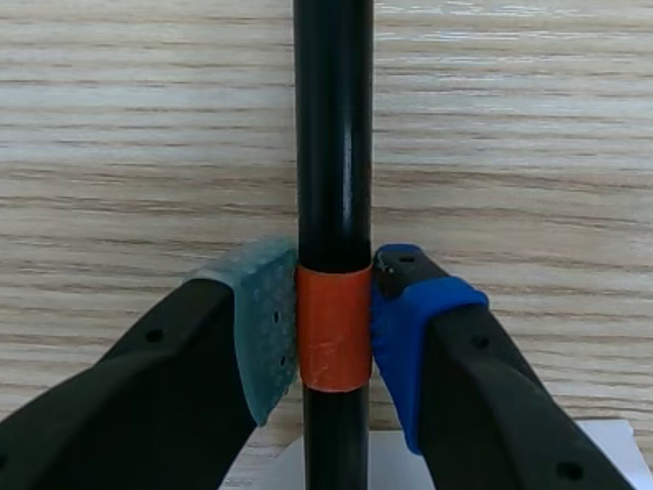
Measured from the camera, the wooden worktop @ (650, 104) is eleven centimetres away.
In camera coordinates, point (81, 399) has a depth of seven centimetres.
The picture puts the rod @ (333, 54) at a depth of nine centimetres.
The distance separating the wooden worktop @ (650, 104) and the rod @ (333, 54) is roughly six centimetres.
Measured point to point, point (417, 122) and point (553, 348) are six centimetres apart.
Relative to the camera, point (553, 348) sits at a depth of thirteen centimetres.
